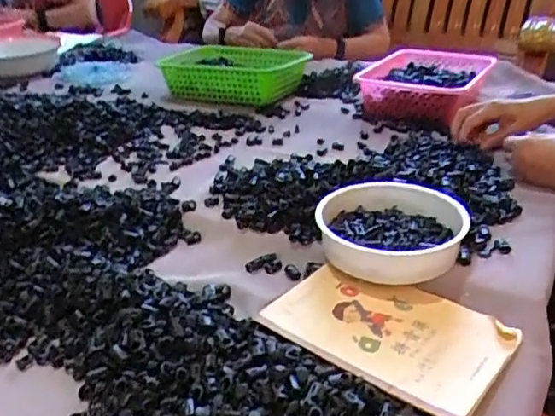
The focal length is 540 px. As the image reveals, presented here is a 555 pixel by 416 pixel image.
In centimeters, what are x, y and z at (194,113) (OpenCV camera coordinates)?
(-15.9, -18.0, 104.0)

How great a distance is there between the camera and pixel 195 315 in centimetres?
51.0

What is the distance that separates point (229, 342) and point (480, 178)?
0.453 m

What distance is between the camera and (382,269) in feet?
1.804

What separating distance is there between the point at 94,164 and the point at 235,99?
0.368 m

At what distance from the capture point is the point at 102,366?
0.469 meters

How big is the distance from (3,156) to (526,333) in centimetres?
74.7

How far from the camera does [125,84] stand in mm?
1268

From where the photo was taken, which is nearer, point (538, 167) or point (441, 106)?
point (538, 167)

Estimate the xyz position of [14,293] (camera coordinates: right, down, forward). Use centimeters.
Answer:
(-27.0, 8.8, 55.8)

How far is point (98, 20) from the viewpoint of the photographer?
2038 millimetres

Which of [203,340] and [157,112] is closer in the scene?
[203,340]

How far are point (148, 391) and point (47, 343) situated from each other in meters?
0.140

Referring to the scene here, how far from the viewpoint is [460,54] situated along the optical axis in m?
1.258

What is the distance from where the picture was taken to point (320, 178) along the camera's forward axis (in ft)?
2.346

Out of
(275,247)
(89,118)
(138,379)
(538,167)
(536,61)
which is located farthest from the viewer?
(536,61)

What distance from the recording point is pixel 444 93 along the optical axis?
1.003 metres

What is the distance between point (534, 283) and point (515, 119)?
40.9 cm

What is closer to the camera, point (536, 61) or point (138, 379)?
point (138, 379)

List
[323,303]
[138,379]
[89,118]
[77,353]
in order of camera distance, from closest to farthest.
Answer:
[138,379] → [77,353] → [323,303] → [89,118]

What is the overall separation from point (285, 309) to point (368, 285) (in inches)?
3.77

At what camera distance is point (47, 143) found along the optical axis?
34.68 inches

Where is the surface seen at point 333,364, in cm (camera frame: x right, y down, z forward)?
(4.9, 13.6, 47.3)
